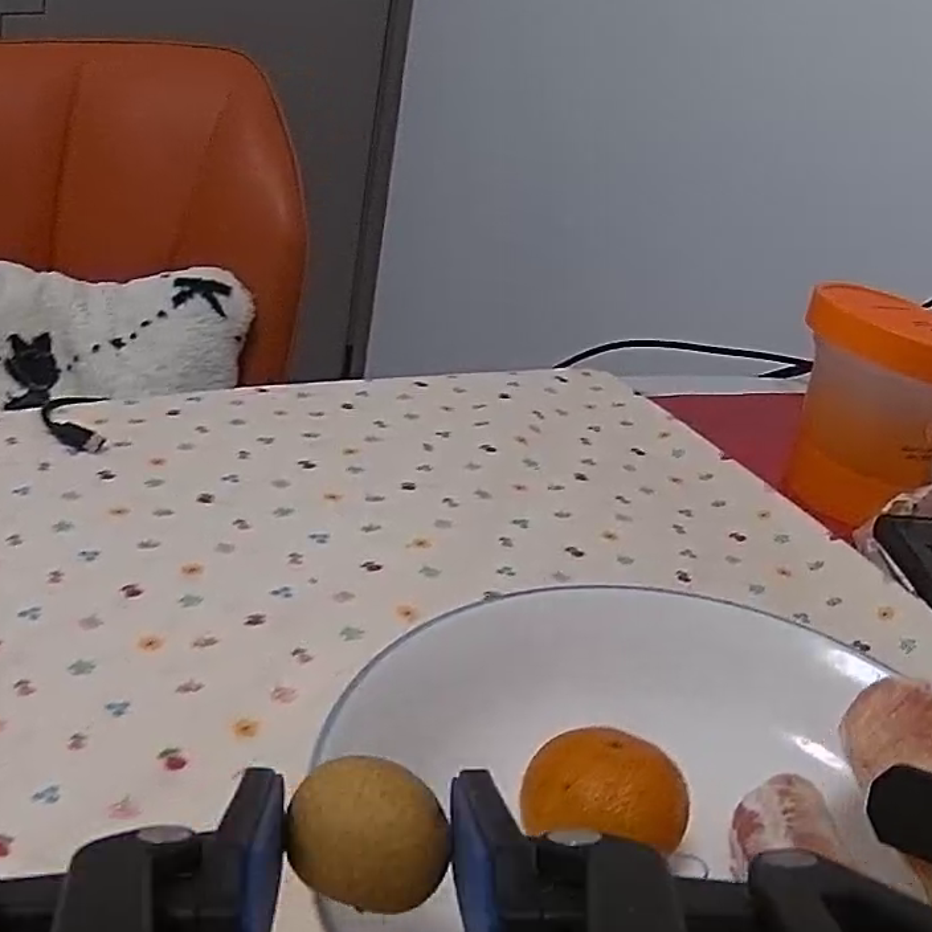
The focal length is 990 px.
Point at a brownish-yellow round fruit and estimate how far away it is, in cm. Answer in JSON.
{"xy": [364, 820], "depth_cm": 14.4}
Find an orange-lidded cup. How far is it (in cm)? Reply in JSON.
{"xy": [894, 371], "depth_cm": 42.1}
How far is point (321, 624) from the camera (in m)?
0.335
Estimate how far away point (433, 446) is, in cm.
47.1
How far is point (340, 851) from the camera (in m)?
0.143
